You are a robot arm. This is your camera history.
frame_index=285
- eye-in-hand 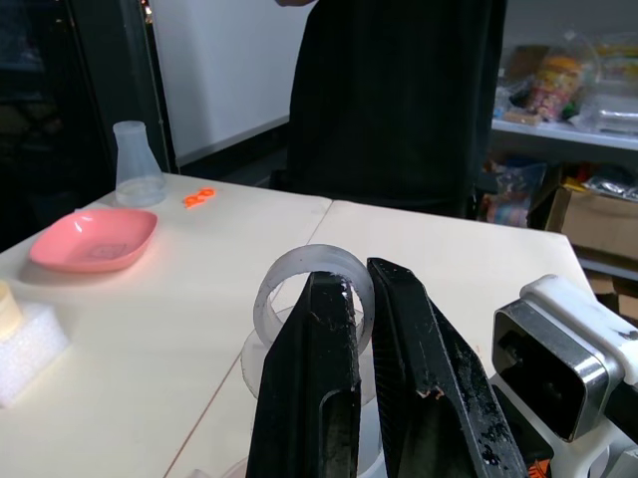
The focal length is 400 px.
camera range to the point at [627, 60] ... 136.5 cm
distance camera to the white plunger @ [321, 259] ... 9.1 cm
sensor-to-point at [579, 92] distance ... 140.0 cm
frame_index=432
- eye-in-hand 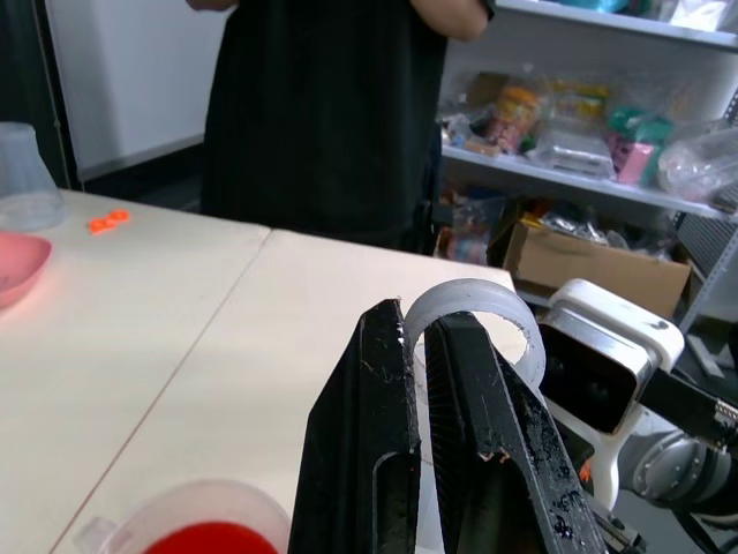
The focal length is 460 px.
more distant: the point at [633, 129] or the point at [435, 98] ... The point at [633, 129]
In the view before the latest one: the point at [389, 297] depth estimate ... 7.9 cm
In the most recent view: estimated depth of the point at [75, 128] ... 96.5 cm
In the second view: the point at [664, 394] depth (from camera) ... 15.3 cm
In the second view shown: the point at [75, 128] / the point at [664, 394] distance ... 114.6 cm
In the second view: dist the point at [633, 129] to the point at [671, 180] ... 21.5 cm
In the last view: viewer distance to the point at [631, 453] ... 24.3 cm
